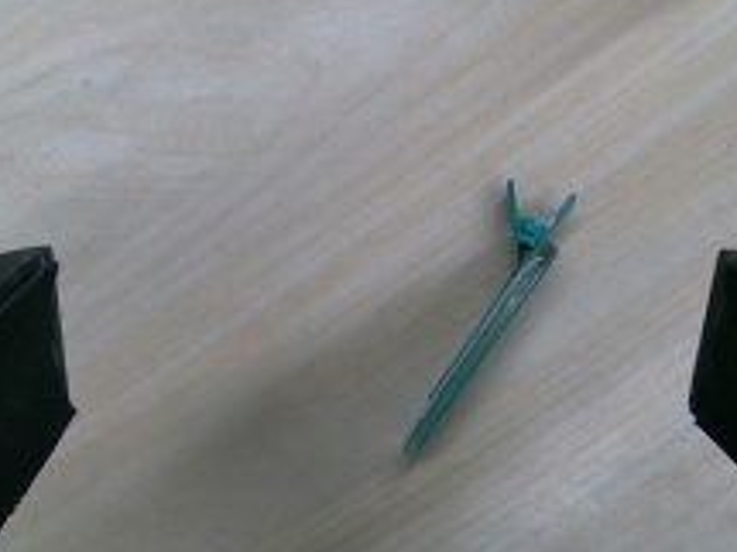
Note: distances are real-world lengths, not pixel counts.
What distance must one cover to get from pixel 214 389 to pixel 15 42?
0.08 m

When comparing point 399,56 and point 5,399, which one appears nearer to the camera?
point 5,399

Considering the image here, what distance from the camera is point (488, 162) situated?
0.477ft

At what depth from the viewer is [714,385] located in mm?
98

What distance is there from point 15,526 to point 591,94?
13.6 cm

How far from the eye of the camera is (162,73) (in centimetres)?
14.2

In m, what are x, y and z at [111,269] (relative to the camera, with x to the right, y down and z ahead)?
(-0.048, -0.001, 0.136)

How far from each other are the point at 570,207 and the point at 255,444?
0.237 ft

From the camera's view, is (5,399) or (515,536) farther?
(515,536)

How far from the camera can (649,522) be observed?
14.0cm

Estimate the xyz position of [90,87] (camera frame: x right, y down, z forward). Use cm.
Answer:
(-5.3, -3.6, 14.0)

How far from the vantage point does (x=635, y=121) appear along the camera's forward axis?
0.490 feet

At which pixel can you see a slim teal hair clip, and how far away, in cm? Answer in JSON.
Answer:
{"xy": [485, 327], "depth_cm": 13.6}

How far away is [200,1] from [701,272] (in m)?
0.11

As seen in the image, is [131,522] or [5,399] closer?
[5,399]

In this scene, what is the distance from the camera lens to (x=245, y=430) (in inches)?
5.31

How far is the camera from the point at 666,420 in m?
0.14

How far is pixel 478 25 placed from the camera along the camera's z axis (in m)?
0.15
